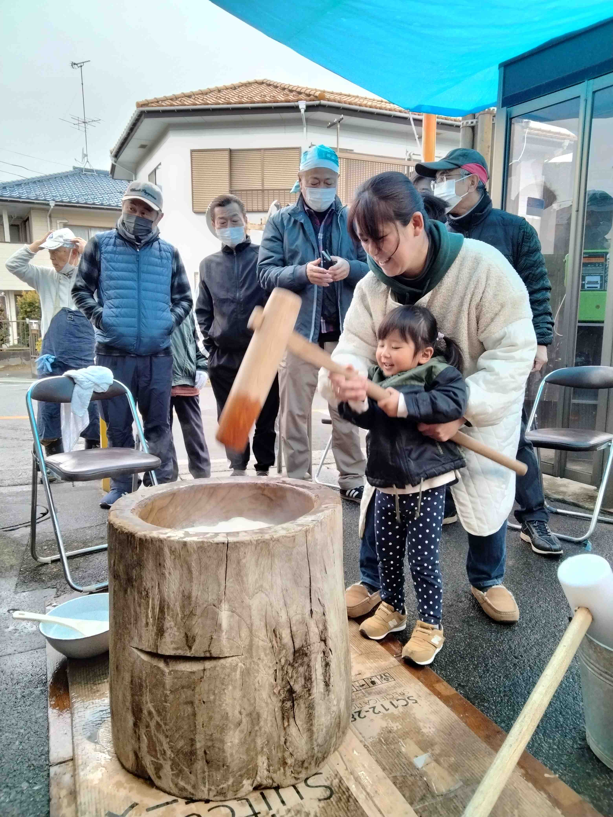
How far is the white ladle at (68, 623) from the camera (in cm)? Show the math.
Opposite edges: (13, 618), (109, 629)
Actual span: about 35.7 cm
Span in pixels = sqrt((109 - 13)^2 + (629 - 618)^2) = 97 px
Focal length: about 570 px
Distance = focal length * actual span / span in pixels = 570 * 35.7 / 97 = 209.8 cm
